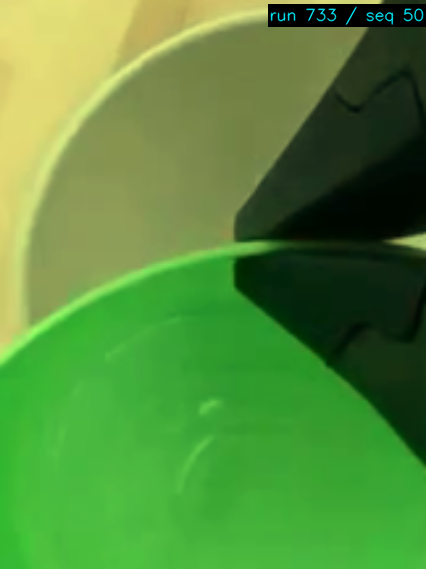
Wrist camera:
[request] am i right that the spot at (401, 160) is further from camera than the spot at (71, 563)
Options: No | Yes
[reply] No
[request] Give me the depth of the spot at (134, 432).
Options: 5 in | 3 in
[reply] 5 in
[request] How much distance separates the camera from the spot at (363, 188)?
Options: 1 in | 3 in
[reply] 3 in
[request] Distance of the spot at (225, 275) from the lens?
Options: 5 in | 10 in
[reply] 5 in
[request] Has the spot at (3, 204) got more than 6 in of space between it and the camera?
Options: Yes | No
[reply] Yes
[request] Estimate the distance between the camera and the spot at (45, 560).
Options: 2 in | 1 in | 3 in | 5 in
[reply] 5 in
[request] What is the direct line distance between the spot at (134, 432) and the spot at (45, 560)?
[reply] 1 in.
